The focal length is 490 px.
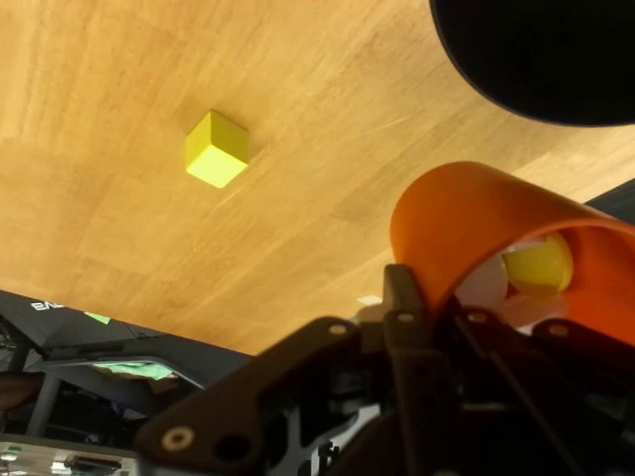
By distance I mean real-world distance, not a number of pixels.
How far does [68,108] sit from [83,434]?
2.77 meters

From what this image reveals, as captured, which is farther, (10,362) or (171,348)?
(10,362)

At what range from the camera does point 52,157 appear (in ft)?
1.20

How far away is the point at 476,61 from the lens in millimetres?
202

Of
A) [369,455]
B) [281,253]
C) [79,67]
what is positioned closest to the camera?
[369,455]

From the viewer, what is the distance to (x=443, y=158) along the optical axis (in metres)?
0.34

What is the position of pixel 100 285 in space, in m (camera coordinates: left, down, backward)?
(0.244, 0.054, -0.548)

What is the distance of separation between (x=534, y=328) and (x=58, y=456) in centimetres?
224.4

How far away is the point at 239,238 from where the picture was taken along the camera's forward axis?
44.7 cm

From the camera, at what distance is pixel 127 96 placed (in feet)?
1.02

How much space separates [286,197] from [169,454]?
1.037ft

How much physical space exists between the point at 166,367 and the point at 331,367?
5.863 ft

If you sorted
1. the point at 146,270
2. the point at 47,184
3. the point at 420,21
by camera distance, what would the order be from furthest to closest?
the point at 146,270, the point at 47,184, the point at 420,21

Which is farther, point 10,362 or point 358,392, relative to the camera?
point 10,362

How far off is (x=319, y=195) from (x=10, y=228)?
0.969 feet

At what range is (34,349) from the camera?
222.5 centimetres

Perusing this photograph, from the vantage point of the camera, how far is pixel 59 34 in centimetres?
27.4

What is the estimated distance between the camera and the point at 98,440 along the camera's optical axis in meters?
2.66

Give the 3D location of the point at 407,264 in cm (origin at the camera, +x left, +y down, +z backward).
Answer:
(-3.1, 0.9, -16.8)

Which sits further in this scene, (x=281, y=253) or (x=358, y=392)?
(x=281, y=253)

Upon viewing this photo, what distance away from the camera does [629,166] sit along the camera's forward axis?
0.34 metres

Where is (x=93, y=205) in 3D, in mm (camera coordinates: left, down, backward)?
(190, -28, -415)

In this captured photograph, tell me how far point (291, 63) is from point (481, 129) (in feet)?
0.43
